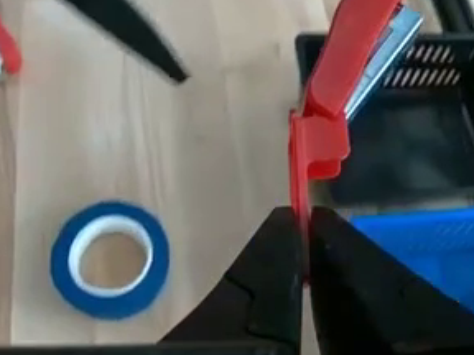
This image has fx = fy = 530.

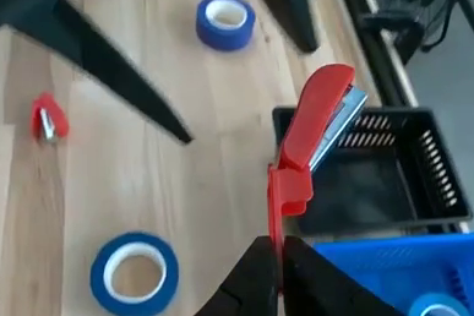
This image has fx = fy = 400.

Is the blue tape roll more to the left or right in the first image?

left

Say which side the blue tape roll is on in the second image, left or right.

left

